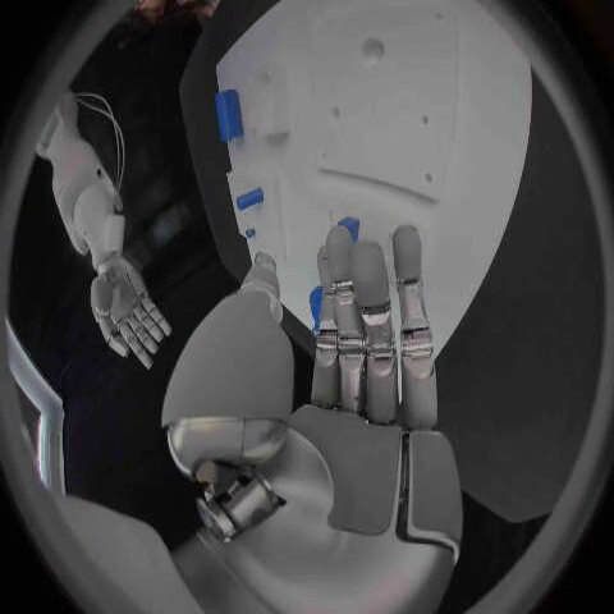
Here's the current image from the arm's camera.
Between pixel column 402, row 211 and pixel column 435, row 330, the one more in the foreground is pixel column 402, row 211.
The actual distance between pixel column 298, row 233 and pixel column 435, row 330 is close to 0.187 m.
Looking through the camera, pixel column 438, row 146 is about 0.075 m away.
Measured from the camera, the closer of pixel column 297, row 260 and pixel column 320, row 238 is pixel column 320, row 238.
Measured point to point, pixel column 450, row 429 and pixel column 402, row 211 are 0.244 m apart.
